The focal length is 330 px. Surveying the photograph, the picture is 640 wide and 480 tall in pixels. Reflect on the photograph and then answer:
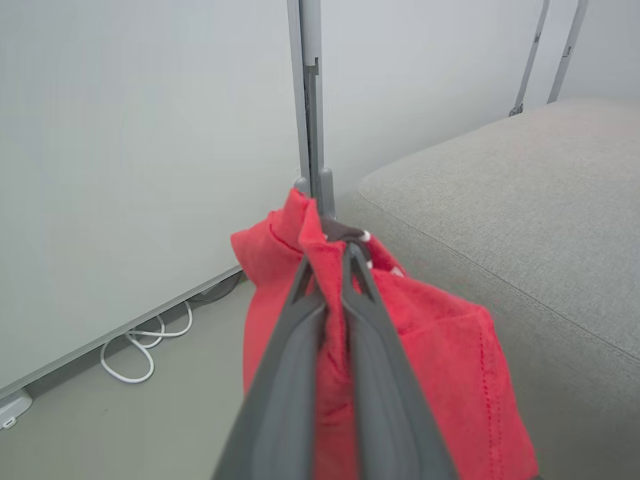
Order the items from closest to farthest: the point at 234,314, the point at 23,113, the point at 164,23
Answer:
the point at 23,113 < the point at 164,23 < the point at 234,314

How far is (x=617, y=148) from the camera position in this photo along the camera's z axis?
541mm

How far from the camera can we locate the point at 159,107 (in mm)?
533

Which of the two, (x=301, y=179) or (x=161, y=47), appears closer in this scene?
(x=161, y=47)

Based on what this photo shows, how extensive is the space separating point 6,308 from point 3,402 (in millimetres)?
215

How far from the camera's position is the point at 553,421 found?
0.333 metres

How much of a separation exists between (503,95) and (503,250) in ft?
3.714

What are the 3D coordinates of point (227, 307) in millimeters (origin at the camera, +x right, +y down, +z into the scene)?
(-221, 161, 799)

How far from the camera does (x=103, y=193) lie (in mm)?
541

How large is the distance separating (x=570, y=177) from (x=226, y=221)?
63.9cm

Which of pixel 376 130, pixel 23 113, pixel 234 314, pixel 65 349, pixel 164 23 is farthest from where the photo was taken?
pixel 376 130

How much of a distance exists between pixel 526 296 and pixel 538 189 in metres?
0.194

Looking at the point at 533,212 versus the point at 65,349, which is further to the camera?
the point at 65,349

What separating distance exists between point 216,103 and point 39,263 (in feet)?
1.278

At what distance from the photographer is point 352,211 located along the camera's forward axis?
54.9cm

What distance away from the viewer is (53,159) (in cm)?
47.8

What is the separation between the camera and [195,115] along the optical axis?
1.878ft

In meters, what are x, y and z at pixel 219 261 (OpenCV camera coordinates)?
(-0.226, 0.049, 0.753)

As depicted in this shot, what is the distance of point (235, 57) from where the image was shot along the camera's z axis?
1.862ft

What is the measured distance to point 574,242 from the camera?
363 mm

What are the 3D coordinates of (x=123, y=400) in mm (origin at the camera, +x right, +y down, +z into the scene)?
(-369, 302, 630)

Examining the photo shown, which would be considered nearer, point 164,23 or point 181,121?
point 164,23

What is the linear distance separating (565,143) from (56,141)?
846 mm
